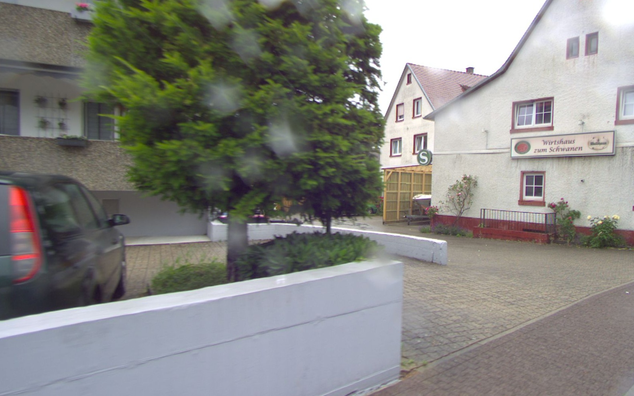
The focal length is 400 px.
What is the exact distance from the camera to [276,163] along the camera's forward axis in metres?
2.91

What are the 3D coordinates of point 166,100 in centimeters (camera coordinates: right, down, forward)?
(-98, -61, 264)

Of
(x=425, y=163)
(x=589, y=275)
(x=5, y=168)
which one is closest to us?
(x=589, y=275)

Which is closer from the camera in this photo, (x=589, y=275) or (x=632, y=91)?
(x=589, y=275)

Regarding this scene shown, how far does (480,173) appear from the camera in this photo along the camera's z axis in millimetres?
17000

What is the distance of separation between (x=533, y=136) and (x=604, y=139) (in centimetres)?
239

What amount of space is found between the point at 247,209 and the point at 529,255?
32.0ft

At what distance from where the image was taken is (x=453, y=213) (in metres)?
18.1

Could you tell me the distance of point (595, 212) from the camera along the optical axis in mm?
13662

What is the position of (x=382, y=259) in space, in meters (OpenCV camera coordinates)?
(1.34, 1.23, 8.15)

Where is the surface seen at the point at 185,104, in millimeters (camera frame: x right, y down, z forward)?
(-885, -606, 2738)

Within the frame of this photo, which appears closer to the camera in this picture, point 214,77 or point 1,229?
point 1,229

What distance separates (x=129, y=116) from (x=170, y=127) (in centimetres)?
26

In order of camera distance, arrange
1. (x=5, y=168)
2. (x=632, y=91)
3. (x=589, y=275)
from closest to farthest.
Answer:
(x=589, y=275) → (x=5, y=168) → (x=632, y=91)

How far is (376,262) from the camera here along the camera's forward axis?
7.85 m

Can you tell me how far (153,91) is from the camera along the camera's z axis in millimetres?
2666

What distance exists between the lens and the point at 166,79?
2.73 m

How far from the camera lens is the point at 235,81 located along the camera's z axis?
8.81 ft

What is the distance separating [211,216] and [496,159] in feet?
52.7

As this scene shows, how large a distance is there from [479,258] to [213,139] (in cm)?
861

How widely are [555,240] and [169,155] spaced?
1505 centimetres

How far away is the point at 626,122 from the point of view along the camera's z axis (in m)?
13.0

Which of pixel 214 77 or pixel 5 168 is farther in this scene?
pixel 5 168
